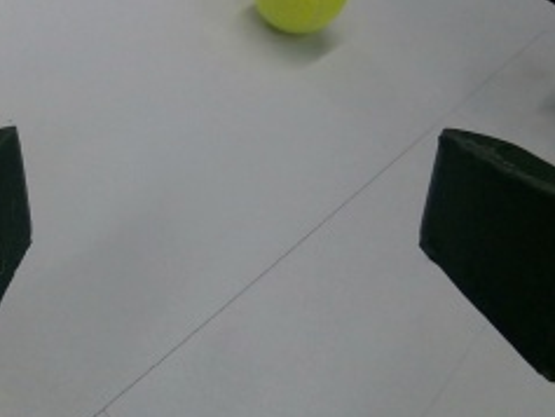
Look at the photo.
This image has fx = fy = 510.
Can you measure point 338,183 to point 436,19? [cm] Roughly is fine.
23
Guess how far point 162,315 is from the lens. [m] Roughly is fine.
0.22
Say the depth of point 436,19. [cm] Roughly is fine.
45
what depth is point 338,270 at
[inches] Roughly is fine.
10
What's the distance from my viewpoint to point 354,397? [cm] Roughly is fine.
23
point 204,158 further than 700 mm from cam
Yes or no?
No
